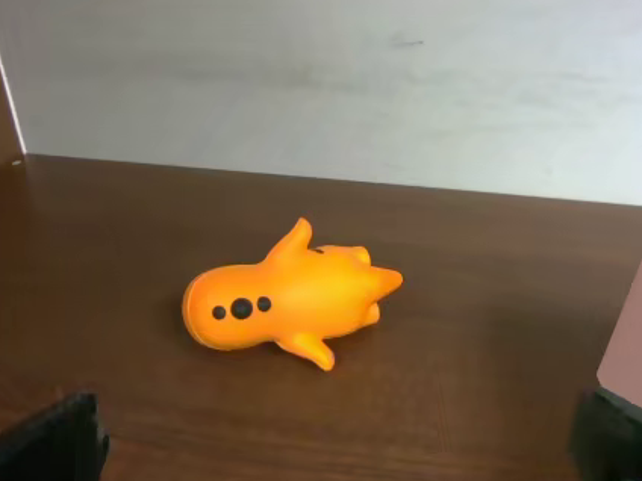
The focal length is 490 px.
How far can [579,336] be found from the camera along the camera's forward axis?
1.199ft

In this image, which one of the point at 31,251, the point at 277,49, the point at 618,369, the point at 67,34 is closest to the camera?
the point at 618,369

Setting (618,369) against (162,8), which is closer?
(618,369)

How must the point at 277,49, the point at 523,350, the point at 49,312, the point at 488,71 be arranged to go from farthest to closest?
the point at 277,49 > the point at 488,71 > the point at 49,312 > the point at 523,350

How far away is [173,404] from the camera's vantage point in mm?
309

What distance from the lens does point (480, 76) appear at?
0.536 metres

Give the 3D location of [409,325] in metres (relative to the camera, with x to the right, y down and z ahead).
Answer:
(0.069, 0.066, 0.378)

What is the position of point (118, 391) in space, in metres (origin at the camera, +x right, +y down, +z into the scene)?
(-0.129, 0.097, 0.320)

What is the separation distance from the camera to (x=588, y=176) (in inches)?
22.34

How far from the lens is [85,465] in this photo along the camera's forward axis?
0.090m

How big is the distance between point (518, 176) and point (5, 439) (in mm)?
594

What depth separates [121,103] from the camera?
2.104 feet

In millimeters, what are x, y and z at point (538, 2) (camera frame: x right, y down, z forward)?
(223, -245, 491)

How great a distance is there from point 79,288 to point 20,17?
411 mm

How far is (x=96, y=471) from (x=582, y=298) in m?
0.411

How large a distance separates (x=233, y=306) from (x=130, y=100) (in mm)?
429

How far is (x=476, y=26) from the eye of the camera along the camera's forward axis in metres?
0.513

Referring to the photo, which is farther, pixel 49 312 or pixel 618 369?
pixel 49 312

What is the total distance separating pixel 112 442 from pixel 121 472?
22 millimetres

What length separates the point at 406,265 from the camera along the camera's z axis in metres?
0.454

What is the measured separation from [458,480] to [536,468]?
1.83 inches

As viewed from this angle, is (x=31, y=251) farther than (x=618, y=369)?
Yes

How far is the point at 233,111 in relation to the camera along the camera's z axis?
24.19 inches
